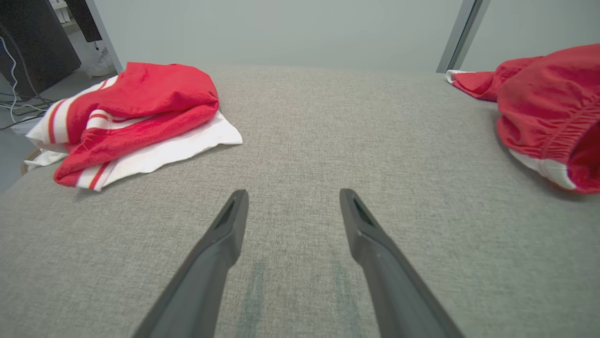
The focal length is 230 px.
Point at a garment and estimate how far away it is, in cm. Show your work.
Position in the image: (151, 104)
Edge pixels: (67, 152), (209, 76)
Size in pixels = sqrt((209 - 67)^2 + (152 - 76)^2) = 161 px
True size ≈ 14.8 cm
Depth = focal length * true size / size in pixels = 230 * 14.8 / 161 = 21.1 cm
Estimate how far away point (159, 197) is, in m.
0.172
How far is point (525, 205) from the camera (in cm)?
16.4
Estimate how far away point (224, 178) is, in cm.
18.3
